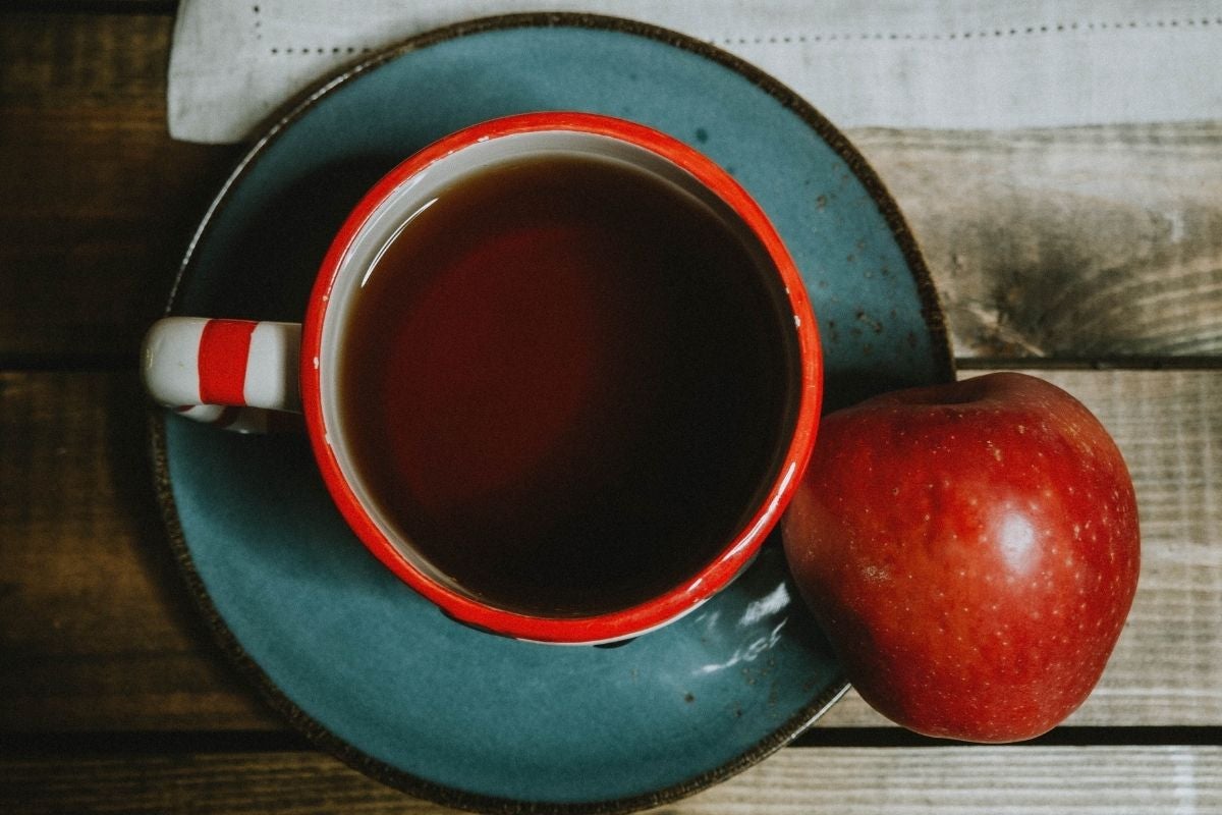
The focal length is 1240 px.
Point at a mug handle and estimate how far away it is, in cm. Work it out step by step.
Location: (225, 372)
Edge pixels: (141, 354), (299, 387)
Apparent size = √((299 − 141)² + (387 − 354)²) = 161 px
True size ≈ 2.7 cm
Distance = focal length × true size / apparent size = 1240 × 2.7 / 161 = 20.8 cm
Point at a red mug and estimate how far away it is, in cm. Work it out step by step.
Location: (539, 377)
Edge pixels: (148, 342), (818, 396)
Apparent size = √((818 − 148)² + (396 − 342)²) = 672 px
True size ≈ 12.8 cm
Distance = focal length × true size / apparent size = 1240 × 12.8 / 672 = 23.6 cm
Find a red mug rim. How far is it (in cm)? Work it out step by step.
Location: (729, 551)
Edge pixels: (528, 115), (612, 639)
Apparent size = √((612 − 528)² + (639 − 115)²) = 531 px
True size ≈ 9.0 cm
Distance = focal length × true size / apparent size = 1240 × 9.0 / 531 = 21.0 cm
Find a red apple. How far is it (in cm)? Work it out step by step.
Location: (969, 552)
Edge pixels: (929, 387), (1013, 740)
Apparent size = √((1013 − 929)² + (740 − 387)²) = 363 px
True size ≈ 6.7 cm
Distance = focal length × true size / apparent size = 1240 × 6.7 / 363 = 22.9 cm
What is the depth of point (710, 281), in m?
0.237
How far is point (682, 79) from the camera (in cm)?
25.8
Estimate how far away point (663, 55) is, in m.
0.258
